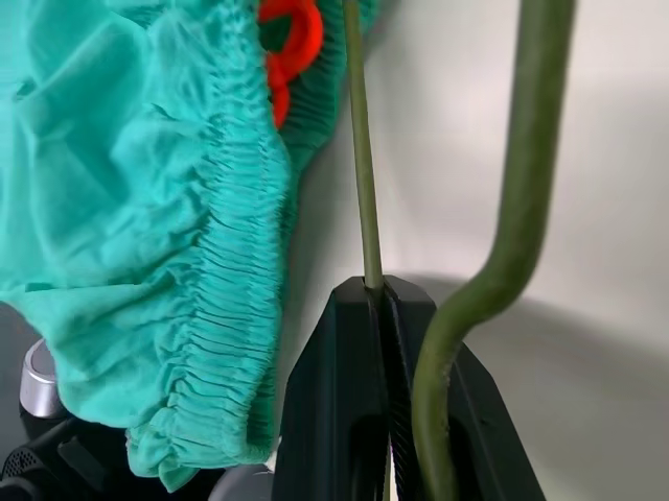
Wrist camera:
> How far is it from pixel column 418, row 49 over to the waistband located at column 226, row 261?
6.8 centimetres
> Depth reading at pixel column 407, row 383?
6.4 centimetres
> Depth reading at the waistband located at column 226, row 261?
9.7 centimetres
> Is pixel column 143, row 348 or pixel column 474, row 388 the nearer one?
pixel column 474, row 388
